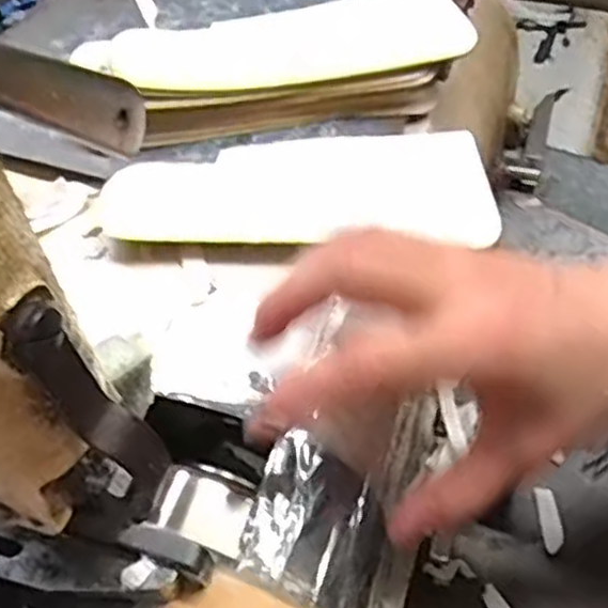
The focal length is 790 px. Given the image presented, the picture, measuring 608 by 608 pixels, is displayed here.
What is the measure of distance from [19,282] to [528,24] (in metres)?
0.585

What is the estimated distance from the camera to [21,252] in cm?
16.4

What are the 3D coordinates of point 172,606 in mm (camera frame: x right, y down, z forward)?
(-42, 97, 258)

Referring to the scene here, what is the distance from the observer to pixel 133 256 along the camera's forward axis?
354mm

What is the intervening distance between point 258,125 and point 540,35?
349 millimetres

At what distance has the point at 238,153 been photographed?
37.8 cm

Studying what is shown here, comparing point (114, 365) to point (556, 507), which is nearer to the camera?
point (114, 365)

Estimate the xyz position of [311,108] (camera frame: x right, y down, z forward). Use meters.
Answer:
(0.004, -0.096, 0.387)

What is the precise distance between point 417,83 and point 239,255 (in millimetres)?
124

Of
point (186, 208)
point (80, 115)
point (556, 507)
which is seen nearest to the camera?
point (80, 115)

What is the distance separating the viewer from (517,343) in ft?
0.836

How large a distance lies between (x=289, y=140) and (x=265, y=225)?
0.062m

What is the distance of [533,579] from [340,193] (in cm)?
21.1

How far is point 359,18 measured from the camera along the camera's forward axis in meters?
0.404

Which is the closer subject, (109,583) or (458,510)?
(109,583)

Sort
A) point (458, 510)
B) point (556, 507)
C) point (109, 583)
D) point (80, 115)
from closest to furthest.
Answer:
point (80, 115), point (109, 583), point (458, 510), point (556, 507)

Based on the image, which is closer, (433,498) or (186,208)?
(433,498)

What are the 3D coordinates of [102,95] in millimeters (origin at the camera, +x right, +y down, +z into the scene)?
(-55, -57, 214)

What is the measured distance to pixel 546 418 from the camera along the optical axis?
0.266m

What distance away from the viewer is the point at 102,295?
1.133 ft

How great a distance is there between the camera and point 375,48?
15.09 inches

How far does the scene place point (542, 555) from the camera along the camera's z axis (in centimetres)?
40.0

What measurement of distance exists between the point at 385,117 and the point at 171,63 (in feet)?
0.353
